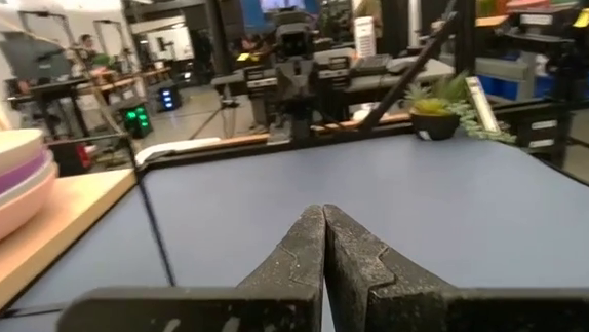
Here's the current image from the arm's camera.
pixel (14, 79) range from camera (m) = 4.17
nearer the camera, pixel (583, 53) or pixel (550, 266) = pixel (550, 266)
nearer of pixel (269, 142) and pixel (452, 152) = pixel (452, 152)
measured depth of pixel (479, 101) (m) = 0.68
viewer distance to pixel (494, 94) (m) = 2.56
